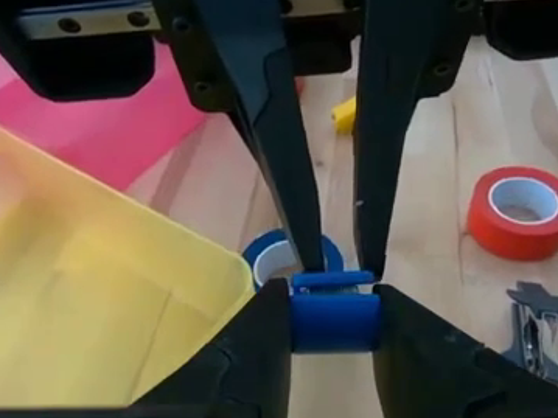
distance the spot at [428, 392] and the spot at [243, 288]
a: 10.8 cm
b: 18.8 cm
b
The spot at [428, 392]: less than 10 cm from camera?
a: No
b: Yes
b
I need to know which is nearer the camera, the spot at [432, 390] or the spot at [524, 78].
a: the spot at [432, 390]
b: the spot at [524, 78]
a
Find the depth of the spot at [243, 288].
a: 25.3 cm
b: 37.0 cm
a
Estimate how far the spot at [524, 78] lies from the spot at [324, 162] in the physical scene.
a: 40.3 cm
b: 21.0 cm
b
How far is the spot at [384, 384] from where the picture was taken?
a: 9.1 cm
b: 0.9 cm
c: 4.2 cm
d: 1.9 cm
a
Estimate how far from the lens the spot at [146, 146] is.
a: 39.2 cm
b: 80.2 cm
a
